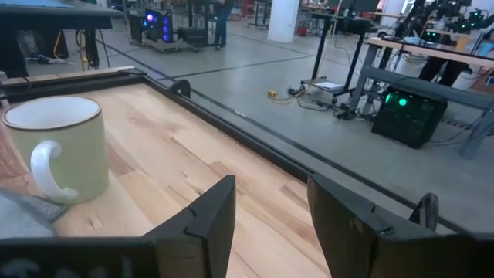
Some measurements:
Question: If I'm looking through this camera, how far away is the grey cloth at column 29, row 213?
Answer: ~29.4 centimeters

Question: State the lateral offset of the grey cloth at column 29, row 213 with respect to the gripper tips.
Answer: Left: 26.9 centimeters

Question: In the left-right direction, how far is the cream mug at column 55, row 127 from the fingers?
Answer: Left: 21.5 centimeters

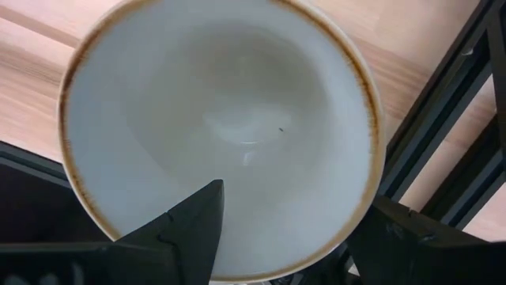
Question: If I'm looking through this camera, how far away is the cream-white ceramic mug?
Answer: ~15.6 centimeters

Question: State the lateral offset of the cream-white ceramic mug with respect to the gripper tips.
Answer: Left: 0.9 centimeters

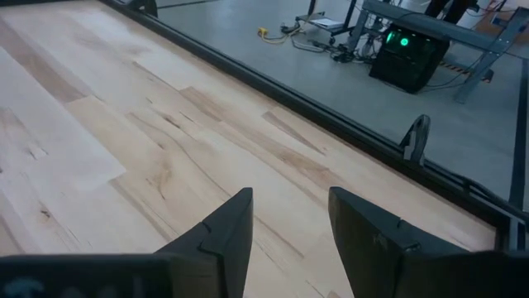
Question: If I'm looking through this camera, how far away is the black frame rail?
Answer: ~30.1 centimeters

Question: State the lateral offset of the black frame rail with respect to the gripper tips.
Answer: Right: 21.4 centimeters

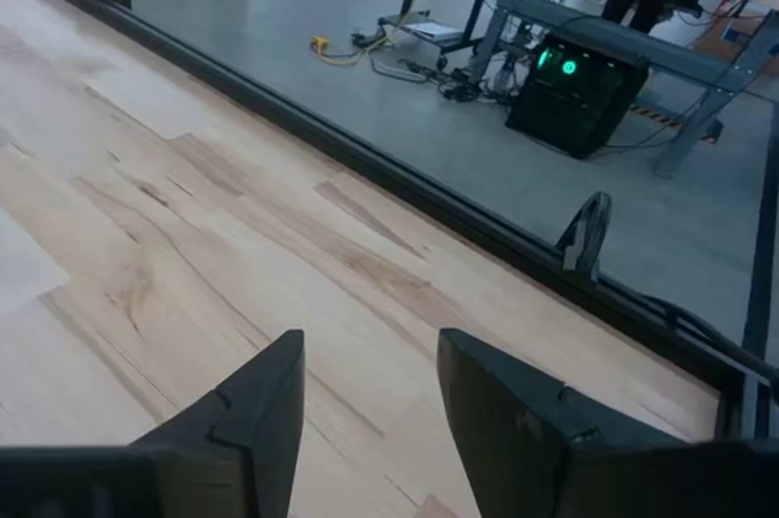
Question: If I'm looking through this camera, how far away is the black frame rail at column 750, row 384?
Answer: ~27.5 centimeters

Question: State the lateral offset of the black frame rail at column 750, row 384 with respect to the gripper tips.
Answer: Right: 23.9 centimeters

